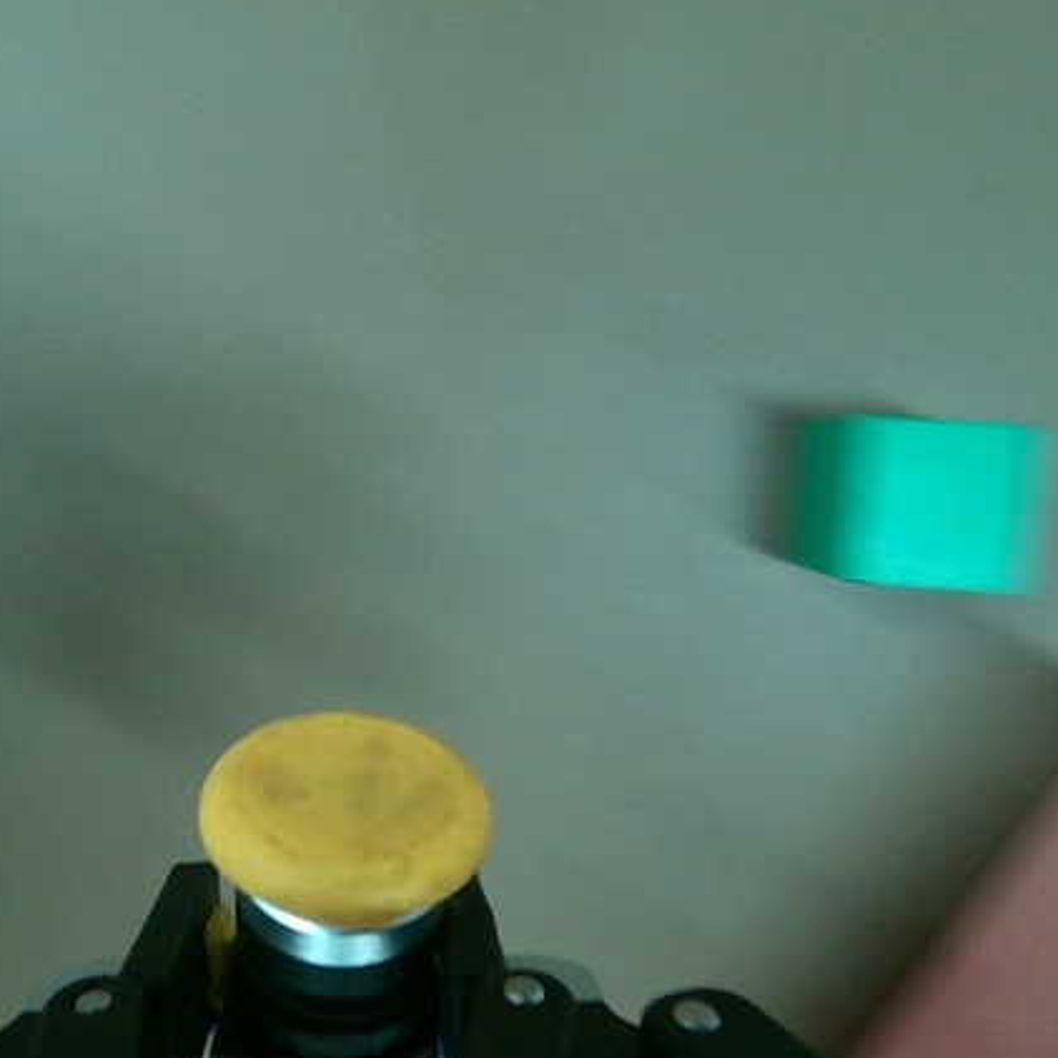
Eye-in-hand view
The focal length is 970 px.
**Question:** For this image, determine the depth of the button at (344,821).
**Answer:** Depth: 13.0 cm.

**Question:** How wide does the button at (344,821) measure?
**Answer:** Somewhere near 4.0 cm.

